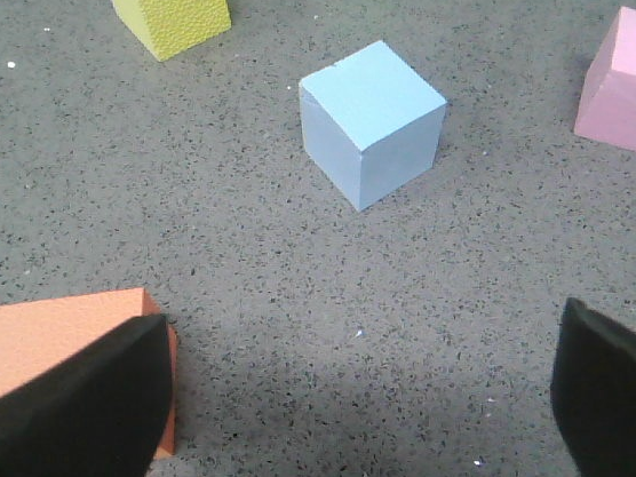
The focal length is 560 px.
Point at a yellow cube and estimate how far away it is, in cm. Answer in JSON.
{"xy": [168, 8], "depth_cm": 37.1}
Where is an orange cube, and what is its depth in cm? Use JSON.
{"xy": [64, 340], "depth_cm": 22.8}
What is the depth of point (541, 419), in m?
0.279
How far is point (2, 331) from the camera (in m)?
0.229
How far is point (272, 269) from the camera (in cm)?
31.6
